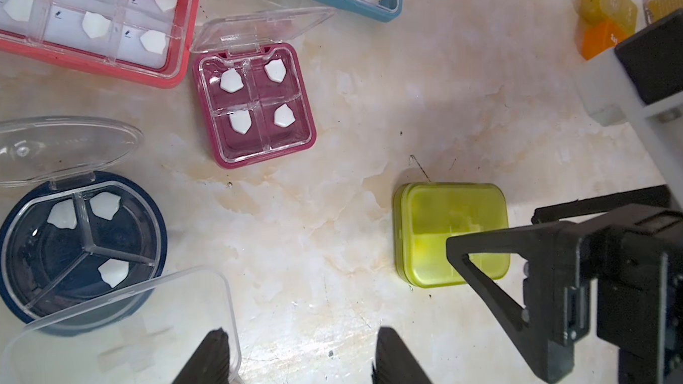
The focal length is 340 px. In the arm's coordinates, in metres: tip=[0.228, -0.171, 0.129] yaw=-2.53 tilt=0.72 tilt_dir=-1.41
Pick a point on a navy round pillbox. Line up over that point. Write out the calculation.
Navy round pillbox: pixel (80, 247)
Spot straight below the gripper: (226, 285)
Gap right in the picture ≈ -0.076 m
Gap up in the picture ≈ 0.023 m
Picture right, in the arm's axes = (cos(yaw), sin(yaw)) = (cos(-2.53), sin(-2.53)) = (-0.819, -0.574)
Picture up, in the arm's axes = (-sin(yaw), cos(yaw)) = (0.574, -0.819)
Move = gap right × picture right + gap up × picture up = -0.076 × (-0.819, -0.574) + 0.023 × (0.574, -0.819) = (0.075, 0.025) m
Goal = tip + move = (0.228, -0.171) + (0.075, 0.025) = (0.303, -0.146) m
Distance to move = √(0.075² + 0.025²) = 0.079 m
Already lined up (within 0.02 m)? 0.079 ≥ 0.02, so no
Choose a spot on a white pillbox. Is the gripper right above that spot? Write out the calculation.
White pillbox: pixel (118, 356)
Spot straight below the gripper: (226, 285)
Gap right in the picture ≈ -0.056 m
Gap up in the picture ≈ -0.031 m
Picture right, in the arm's axes = (cos(yaw), sin(yaw)) = (cos(-2.53), sin(-2.53)) = (-0.819, -0.574)
Picture up, in the arm's axes = (-sin(yaw), cos(yaw)) = (0.574, -0.819)
Move = gap right × picture right + gap up × picture up = -0.056 × (-0.819, -0.574) + (-0.031) × (0.574, -0.819) = (0.028, 0.058) m
Goal = tip + move = (0.228, -0.171) + (0.028, 0.058) = (0.256, -0.113) m
Distance to move = √(0.028² + 0.058²) = 0.064 m
Lined up (within 0.02 m)? 0.064 ≥ 0.02, so no
